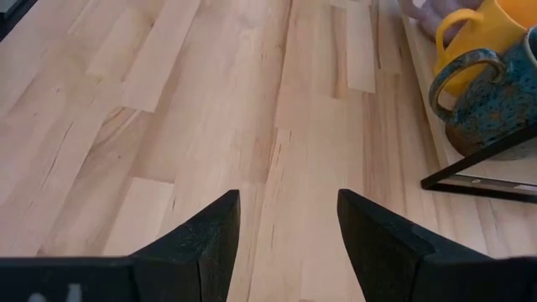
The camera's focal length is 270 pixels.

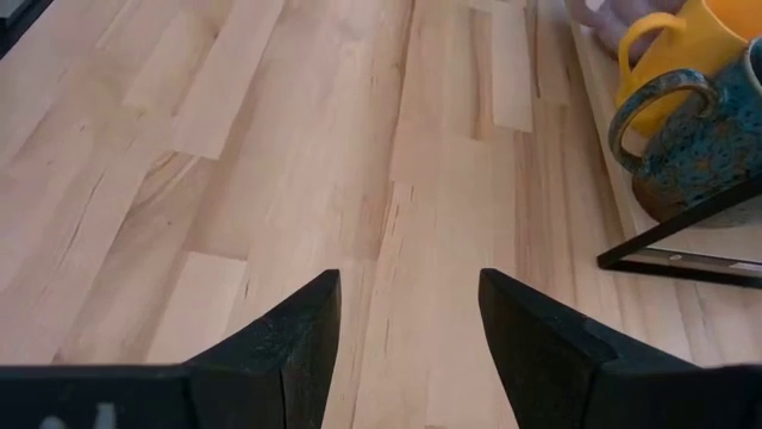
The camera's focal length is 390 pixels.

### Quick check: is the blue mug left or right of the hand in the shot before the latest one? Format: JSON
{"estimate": "right"}

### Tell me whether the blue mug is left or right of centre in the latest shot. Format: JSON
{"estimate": "right"}

